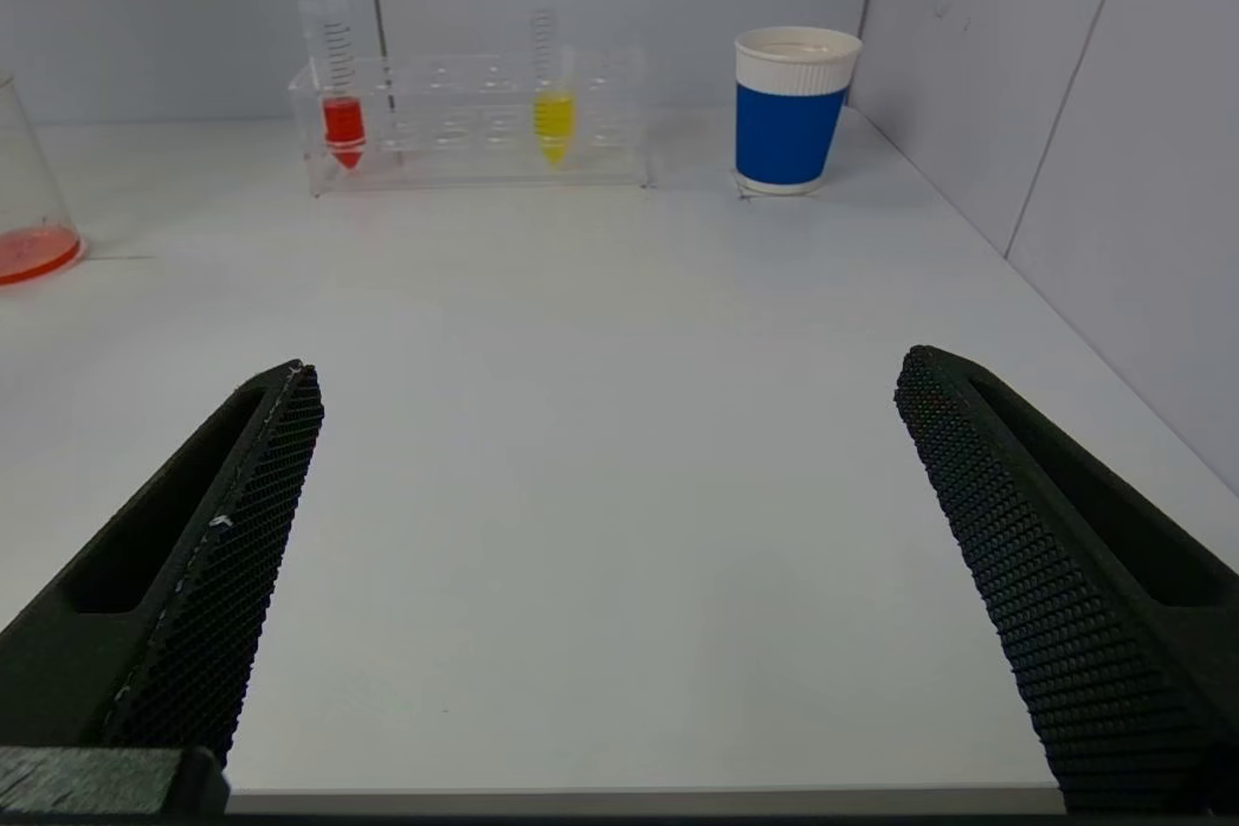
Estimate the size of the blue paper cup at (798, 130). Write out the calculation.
Real span ≈ 11.1 cm
Opposite edges: (798, 27), (798, 193)
Span in pixels = 193 - 27 = 166 px
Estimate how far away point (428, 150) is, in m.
0.55
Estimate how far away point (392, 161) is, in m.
0.55
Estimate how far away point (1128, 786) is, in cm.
7.4
